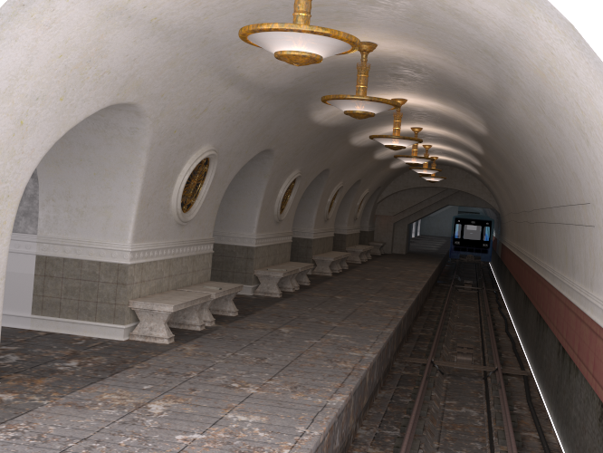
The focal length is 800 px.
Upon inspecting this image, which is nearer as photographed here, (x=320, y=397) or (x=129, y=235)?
(x=320, y=397)

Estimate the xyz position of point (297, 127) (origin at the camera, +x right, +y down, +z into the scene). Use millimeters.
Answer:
(-73, -1822, 14747)

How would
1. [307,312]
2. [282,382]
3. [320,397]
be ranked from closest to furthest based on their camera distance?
[320,397]
[282,382]
[307,312]

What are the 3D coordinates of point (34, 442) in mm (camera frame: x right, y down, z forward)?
(-1971, 1598, 6048)

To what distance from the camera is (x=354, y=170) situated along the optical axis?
78.7 ft

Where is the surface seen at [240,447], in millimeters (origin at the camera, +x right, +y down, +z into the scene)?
(-474, 1715, 6296)

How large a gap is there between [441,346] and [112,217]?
9464mm

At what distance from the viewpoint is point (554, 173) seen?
10131mm

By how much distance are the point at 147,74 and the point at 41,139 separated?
143cm

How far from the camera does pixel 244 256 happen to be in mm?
16230

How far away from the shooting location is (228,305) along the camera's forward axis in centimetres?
1320

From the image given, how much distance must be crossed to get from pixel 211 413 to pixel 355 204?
70.9ft

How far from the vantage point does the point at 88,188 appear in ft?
34.0

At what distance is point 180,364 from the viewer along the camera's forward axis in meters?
9.14

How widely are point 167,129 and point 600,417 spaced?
19.6 feet

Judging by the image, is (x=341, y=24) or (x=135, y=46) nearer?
(x=135, y=46)

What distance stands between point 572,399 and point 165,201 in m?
5.99

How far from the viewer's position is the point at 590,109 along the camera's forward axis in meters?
6.09

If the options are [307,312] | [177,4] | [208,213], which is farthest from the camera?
[307,312]

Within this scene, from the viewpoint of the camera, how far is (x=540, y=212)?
1421 cm

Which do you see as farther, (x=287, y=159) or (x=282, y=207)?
(x=282, y=207)

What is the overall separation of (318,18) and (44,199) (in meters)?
4.34

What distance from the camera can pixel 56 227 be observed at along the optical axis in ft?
34.5
